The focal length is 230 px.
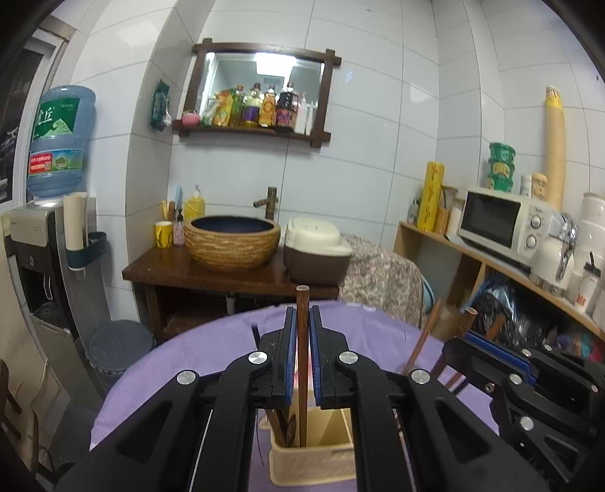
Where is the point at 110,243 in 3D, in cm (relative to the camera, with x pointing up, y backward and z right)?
(3.8, -66.0, -73.3)

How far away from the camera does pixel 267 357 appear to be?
0.078 metres

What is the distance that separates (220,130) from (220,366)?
3.214 ft

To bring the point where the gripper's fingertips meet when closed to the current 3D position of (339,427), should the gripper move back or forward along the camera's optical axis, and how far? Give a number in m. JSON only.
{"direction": "forward", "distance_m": 0.053}

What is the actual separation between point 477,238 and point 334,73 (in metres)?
1.078

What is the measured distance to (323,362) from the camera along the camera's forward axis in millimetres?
79

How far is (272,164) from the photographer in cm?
106.9

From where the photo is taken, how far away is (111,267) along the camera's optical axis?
27.03 inches

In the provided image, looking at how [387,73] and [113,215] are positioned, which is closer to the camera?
[113,215]

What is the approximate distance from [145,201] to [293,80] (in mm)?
913

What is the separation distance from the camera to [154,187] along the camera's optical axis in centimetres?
85.3

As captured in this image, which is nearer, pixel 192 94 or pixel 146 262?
pixel 146 262

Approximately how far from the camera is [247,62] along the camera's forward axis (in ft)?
2.836

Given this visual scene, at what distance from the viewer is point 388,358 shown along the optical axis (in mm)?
448

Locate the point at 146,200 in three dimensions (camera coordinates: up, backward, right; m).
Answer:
(0.225, -0.800, -0.659)

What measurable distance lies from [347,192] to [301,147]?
0.334m

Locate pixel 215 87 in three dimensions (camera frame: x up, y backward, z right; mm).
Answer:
(841, -896, -444)

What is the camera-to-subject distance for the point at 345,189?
1.169 m

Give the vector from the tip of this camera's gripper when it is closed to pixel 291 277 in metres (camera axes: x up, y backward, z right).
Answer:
(-0.048, -0.659, -0.039)

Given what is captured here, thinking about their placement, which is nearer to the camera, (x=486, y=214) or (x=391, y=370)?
(x=391, y=370)

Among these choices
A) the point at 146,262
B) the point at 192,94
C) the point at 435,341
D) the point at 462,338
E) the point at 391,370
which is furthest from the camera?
the point at 192,94

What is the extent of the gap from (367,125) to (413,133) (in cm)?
30.9

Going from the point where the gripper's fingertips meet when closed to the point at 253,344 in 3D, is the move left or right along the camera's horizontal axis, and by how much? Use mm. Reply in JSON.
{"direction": "left", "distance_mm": 103}

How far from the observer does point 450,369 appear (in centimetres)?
40.2

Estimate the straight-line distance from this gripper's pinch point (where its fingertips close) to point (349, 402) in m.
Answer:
0.069

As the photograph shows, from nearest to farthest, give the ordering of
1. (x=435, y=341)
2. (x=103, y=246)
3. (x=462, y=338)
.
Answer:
(x=462, y=338) < (x=435, y=341) < (x=103, y=246)

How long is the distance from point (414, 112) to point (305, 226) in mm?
1031
